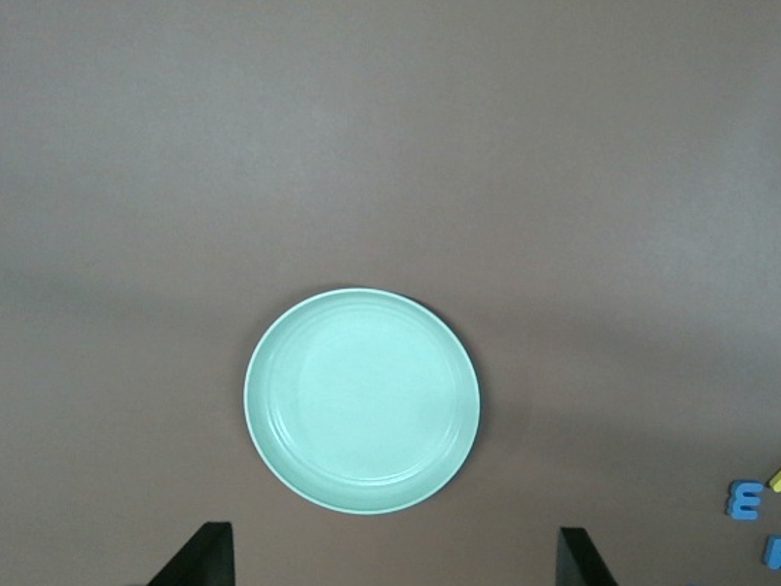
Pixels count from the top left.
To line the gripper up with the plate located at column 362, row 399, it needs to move 5.1 centimetres to the left.
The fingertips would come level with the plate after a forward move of 31.9 centimetres.
